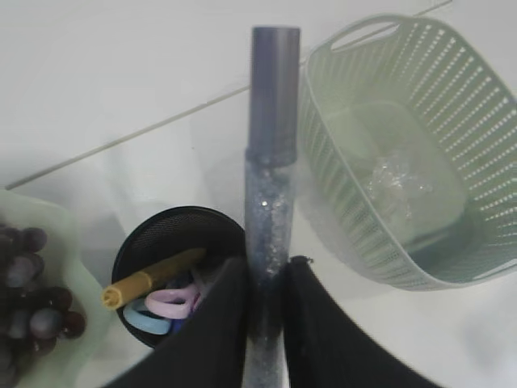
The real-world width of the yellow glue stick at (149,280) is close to 0.012 m.
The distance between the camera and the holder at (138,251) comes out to 0.238 m.
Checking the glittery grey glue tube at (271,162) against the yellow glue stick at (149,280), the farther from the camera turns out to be the yellow glue stick.
